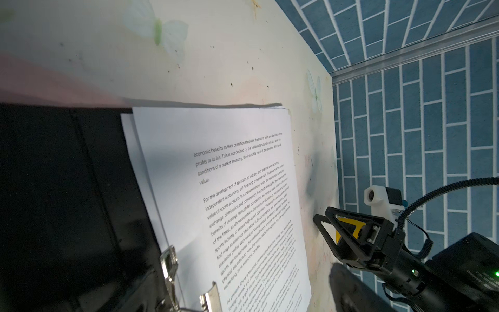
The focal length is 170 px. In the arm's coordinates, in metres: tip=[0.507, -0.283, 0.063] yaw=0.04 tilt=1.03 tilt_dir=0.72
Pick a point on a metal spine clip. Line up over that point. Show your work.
Metal spine clip: pixel (170, 259)
Spot straight below the gripper: (190, 252)
Error right in the picture ≈ -0.015 m
Error up in the picture ≈ 0.000 m
Picture right, in the arm's axes = (cos(yaw), sin(yaw)) = (cos(0.04), sin(0.04)) = (0.999, 0.040)
Picture up, in the arm's axes = (-sin(yaw), cos(yaw)) = (-0.040, 0.999)
Move = error right * picture right + error up * picture up = -0.015 * (0.999, 0.040) + 0.000 * (-0.040, 0.999) = (-0.015, -0.001) m
Goal = tip + move = (0.507, -0.283) + (-0.015, -0.001) = (0.492, -0.284) m
Distance to move = sqrt((-0.015)^2 + (-0.001)^2) = 0.015 m
Lined up to begin with (within 0.02 m)? 0.015 < 0.02, so yes
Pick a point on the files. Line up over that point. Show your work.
Files: pixel (229, 162)
Spot straight below the gripper: (190, 252)
Error right in the picture ≈ 0.039 m
Error up in the picture ≈ 0.063 m
Picture right, in the arm's axes = (cos(yaw), sin(yaw)) = (cos(0.04), sin(0.04)) = (0.999, 0.040)
Picture up, in the arm's axes = (-sin(yaw), cos(yaw)) = (-0.040, 0.999)
Move = error right * picture right + error up * picture up = 0.039 * (0.999, 0.040) + 0.063 * (-0.040, 0.999) = (0.036, 0.064) m
Goal = tip + move = (0.507, -0.283) + (0.036, 0.064) = (0.543, -0.219) m
Distance to move = sqrt(0.036^2 + 0.064^2) = 0.073 m
Lined up to begin with (within 0.02 m)? 0.073 >= 0.02, so no
